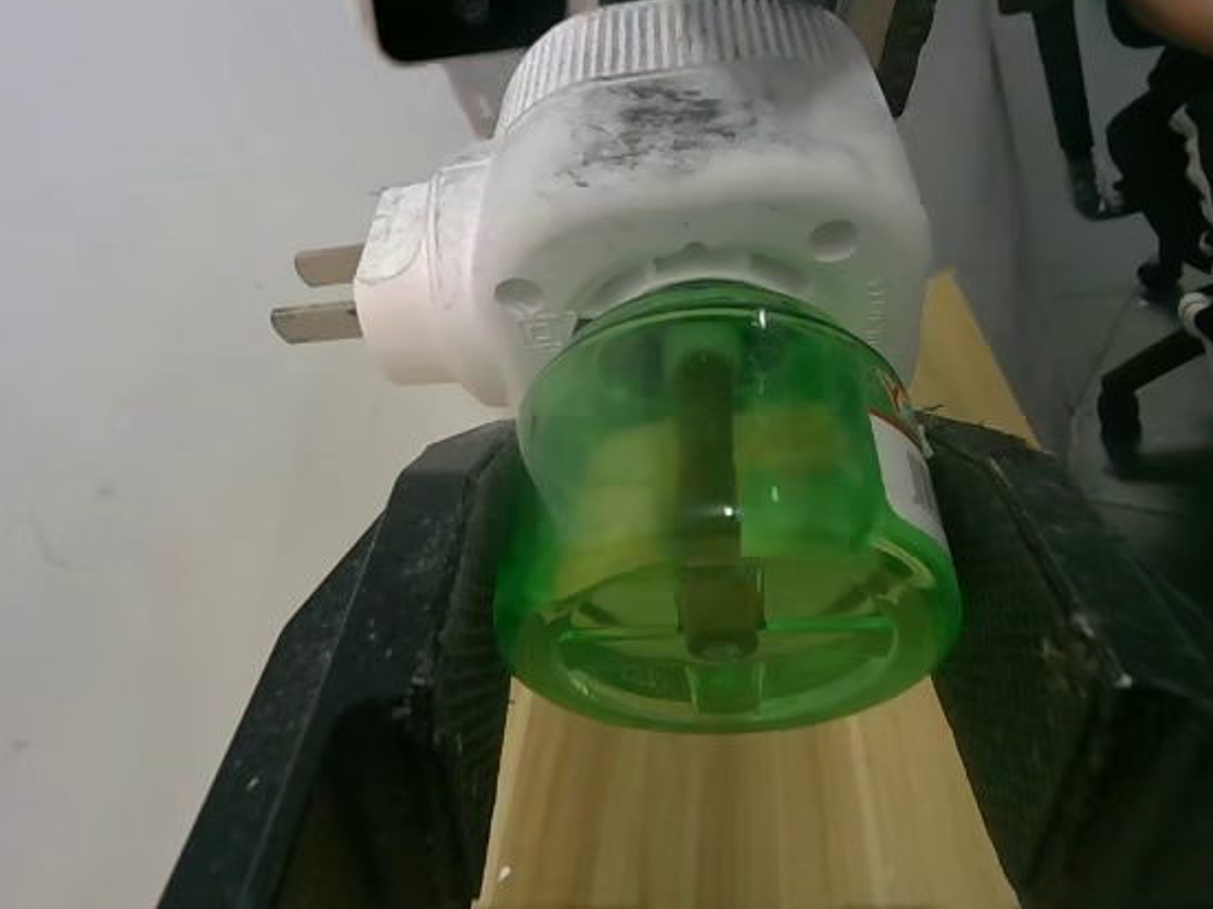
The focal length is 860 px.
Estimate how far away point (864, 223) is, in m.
0.086
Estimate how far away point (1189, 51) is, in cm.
93.4
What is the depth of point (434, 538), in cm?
7.0
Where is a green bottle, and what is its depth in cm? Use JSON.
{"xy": [729, 566], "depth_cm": 6.9}
